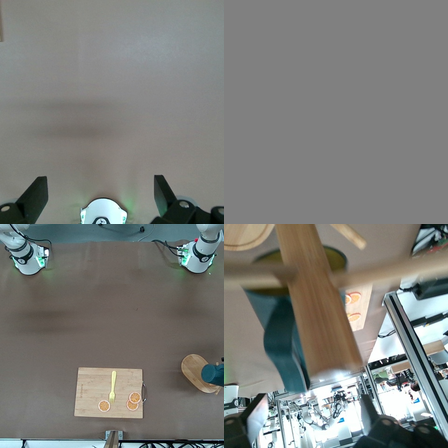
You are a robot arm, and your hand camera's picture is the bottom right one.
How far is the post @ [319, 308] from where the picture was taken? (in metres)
Looks like 0.079 m.
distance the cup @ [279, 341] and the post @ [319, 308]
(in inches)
They're about 1.7 in apart.
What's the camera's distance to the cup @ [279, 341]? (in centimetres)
The cup @ [279, 341] sits about 10.9 cm away.
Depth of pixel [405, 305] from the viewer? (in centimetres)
Maybe 77.0 cm.
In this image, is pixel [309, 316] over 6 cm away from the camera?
Yes.
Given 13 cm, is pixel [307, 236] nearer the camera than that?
Yes.
